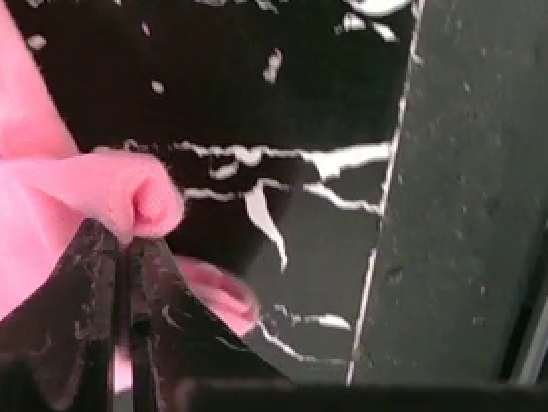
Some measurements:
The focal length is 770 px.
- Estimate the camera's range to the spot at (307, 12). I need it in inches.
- 6.1 in
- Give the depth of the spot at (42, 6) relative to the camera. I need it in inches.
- 6.4 in
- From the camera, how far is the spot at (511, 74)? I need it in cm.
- 16.7 cm
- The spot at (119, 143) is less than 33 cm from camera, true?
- yes
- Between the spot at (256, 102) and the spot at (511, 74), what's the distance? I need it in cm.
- 5.2 cm
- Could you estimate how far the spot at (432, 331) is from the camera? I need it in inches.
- 8.0 in
